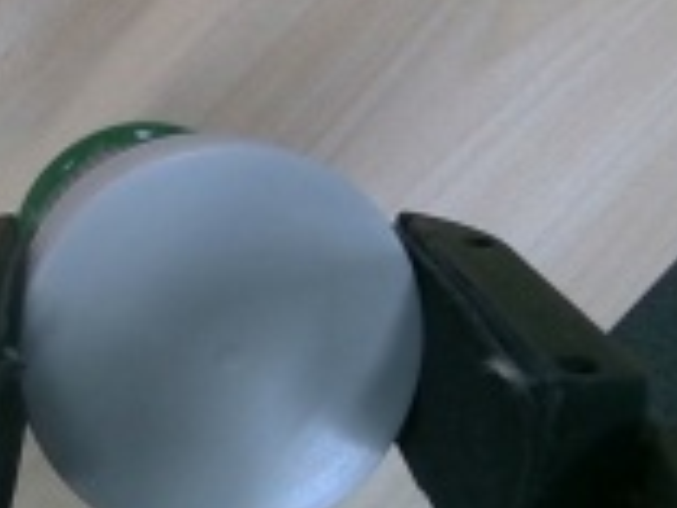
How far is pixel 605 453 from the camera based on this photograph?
8.0 cm

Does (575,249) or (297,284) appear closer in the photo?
(297,284)

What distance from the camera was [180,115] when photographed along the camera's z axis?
0.643ft

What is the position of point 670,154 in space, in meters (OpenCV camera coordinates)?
(0.076, -0.024, 0.246)

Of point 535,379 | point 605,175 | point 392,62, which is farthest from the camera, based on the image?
point 605,175

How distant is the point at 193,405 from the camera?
0.089m

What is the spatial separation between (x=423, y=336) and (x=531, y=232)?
0.472 feet

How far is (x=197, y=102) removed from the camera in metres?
0.197

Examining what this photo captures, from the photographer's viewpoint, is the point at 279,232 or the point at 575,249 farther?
the point at 575,249

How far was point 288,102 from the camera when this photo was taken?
0.205m

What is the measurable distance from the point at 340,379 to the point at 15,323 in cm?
3.2

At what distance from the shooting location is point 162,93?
0.636ft

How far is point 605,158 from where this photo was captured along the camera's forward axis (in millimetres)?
239

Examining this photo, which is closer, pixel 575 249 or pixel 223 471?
pixel 223 471

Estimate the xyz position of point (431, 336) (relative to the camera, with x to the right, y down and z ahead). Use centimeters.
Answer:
(0.8, 0.8, 9.5)

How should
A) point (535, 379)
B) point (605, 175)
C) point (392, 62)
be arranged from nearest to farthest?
point (535, 379)
point (392, 62)
point (605, 175)

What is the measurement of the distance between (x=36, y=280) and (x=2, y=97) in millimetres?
109

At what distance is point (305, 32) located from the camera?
8.01 inches

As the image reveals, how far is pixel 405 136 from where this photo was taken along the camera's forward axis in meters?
0.218

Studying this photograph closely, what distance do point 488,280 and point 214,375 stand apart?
27 mm

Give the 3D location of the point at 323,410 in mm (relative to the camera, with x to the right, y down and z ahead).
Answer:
(-2, 15, 93)

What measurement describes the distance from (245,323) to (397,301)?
1.5 cm
